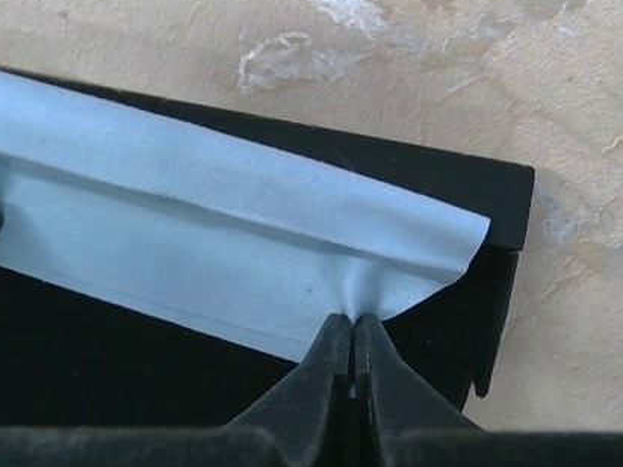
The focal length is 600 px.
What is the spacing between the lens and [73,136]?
136 mm

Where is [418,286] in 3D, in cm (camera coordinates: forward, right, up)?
(13.6, 2.5, -1.2)

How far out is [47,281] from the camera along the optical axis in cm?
16.2

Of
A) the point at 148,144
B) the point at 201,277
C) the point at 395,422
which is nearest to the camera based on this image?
the point at 395,422

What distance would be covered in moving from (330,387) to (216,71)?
10.0 cm

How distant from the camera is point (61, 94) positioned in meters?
0.138

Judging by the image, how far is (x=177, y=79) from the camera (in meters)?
0.165

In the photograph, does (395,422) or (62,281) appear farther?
(62,281)

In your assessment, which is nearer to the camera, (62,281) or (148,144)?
(148,144)

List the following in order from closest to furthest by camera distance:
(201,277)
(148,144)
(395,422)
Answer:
(395,422)
(148,144)
(201,277)

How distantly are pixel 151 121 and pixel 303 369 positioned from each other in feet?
0.214

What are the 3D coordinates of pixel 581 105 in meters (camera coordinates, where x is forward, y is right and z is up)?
(0.145, 0.067, 0.032)

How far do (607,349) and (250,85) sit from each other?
0.387ft

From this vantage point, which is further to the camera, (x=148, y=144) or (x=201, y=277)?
(x=201, y=277)

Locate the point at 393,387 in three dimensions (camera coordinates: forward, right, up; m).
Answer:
(0.094, 0.013, -0.025)

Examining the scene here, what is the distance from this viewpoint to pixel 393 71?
15.3cm

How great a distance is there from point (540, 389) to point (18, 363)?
0.139 meters

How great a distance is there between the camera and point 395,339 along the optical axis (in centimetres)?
14.1

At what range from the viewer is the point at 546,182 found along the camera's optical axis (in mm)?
148

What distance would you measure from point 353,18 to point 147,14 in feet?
0.183

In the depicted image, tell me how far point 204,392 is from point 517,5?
0.411ft

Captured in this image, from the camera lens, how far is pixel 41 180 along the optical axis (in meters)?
0.157

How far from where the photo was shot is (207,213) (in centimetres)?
14.7
